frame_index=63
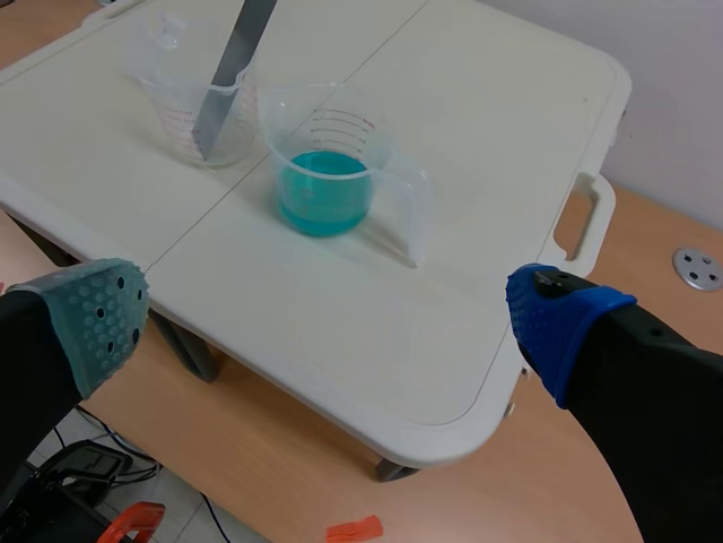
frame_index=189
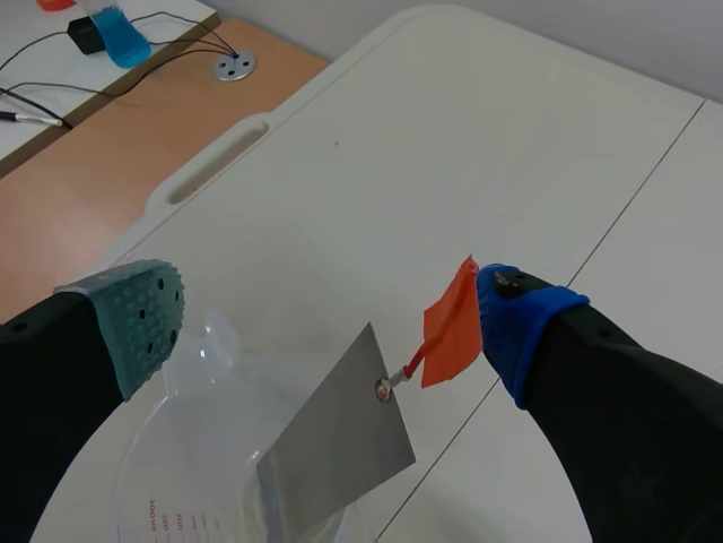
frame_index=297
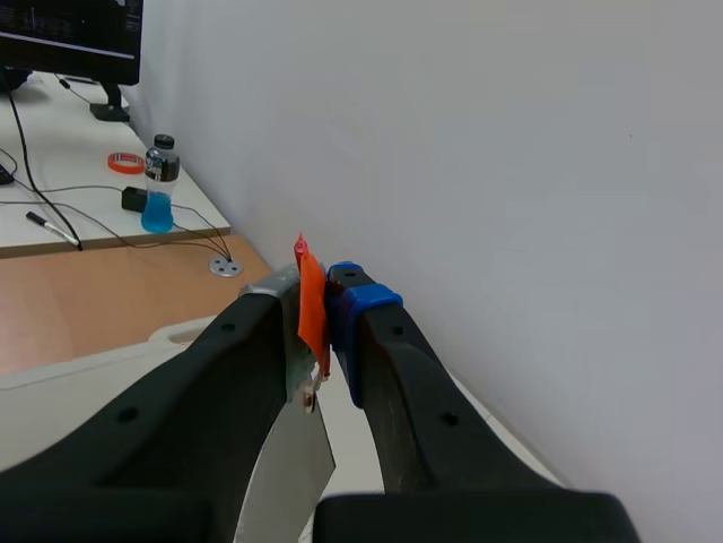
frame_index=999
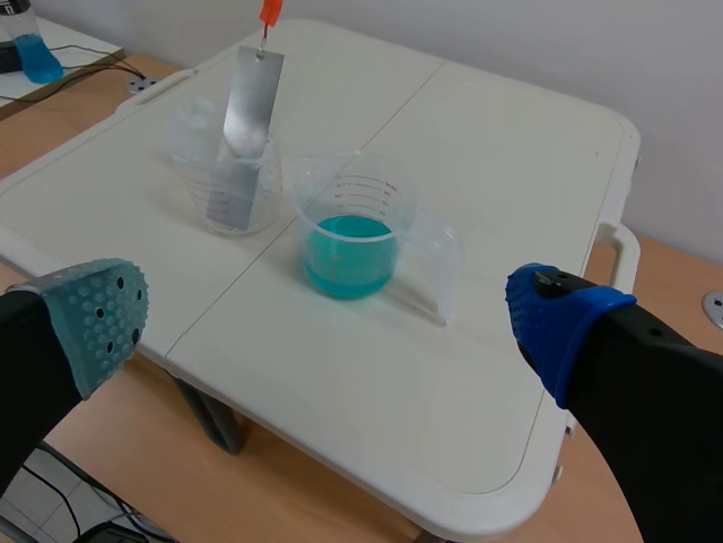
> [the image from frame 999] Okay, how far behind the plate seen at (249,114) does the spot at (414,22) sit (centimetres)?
Roughly 30.8 cm.
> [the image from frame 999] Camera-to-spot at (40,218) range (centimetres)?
Approximately 40.0 cm.
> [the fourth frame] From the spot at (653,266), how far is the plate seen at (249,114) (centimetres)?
Close to 66.2 cm.
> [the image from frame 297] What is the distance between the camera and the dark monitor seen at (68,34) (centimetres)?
Close to 108.0 cm.
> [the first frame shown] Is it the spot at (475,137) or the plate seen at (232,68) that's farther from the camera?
The spot at (475,137) lies farther out.
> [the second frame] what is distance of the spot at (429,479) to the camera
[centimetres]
23.9 cm or so.
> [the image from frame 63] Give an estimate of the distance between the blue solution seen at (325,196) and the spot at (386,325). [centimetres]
roughly 10.6 cm
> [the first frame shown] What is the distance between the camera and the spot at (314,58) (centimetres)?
Around 49.4 cm.
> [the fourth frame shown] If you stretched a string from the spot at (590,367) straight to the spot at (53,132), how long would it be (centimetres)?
Just about 100.5 cm.
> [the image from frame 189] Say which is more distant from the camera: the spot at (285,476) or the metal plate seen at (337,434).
That's the spot at (285,476).
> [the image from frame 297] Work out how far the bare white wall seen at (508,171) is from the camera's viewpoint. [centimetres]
That's 59.5 cm.
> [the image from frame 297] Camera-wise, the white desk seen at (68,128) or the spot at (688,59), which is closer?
The spot at (688,59), it seems.
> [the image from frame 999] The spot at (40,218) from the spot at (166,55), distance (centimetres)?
Roughly 74.3 cm in a straight line.
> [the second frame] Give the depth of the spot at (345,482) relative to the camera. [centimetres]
Roughly 15.3 cm from the viewpoint.
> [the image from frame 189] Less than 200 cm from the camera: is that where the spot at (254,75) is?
Yes
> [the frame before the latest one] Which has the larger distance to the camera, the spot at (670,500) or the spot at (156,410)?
The spot at (670,500), by depth.
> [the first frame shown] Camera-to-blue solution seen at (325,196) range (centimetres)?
Depth: 31.8 cm.
